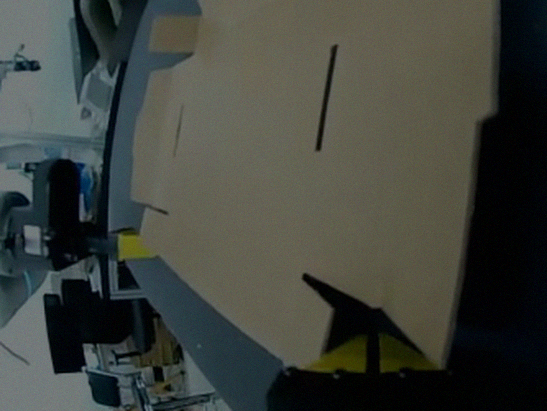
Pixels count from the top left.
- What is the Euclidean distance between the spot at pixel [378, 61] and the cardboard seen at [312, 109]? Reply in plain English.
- Around 4 cm, point to point.
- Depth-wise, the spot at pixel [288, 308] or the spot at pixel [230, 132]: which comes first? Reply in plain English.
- the spot at pixel [288, 308]
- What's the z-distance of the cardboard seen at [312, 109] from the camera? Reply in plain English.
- Estimated at 13 cm.
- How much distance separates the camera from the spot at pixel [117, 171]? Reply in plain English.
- It's about 63 cm away.
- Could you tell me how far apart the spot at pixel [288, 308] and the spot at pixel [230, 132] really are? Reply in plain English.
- 11 cm
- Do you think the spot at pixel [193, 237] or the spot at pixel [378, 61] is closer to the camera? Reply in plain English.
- It's the spot at pixel [378, 61].
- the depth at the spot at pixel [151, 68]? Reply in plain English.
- That's 45 cm.
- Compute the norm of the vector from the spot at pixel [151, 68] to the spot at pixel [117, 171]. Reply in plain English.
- Looks like 25 cm.
